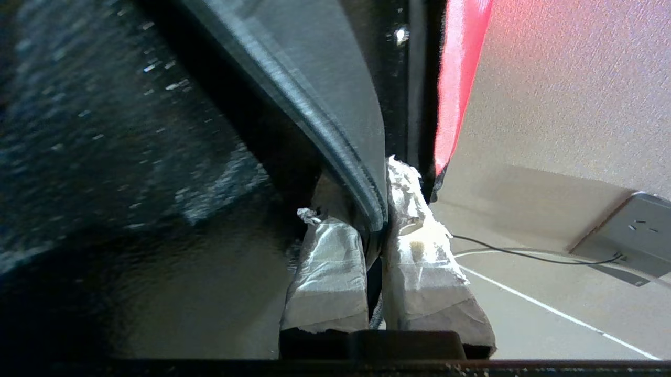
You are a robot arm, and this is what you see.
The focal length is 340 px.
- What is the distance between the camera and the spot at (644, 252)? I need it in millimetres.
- Close to 403 mm.
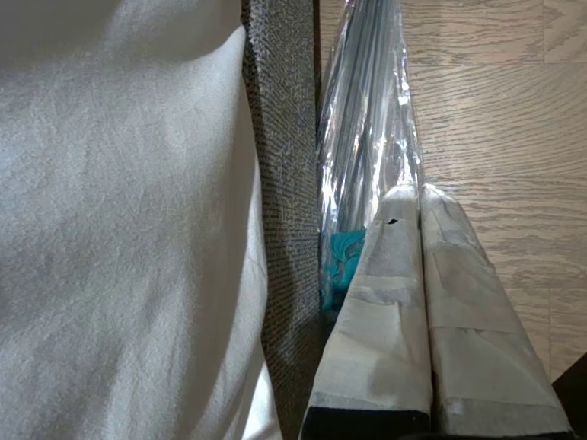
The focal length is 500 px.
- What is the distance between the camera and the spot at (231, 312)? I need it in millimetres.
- Close to 230 mm.
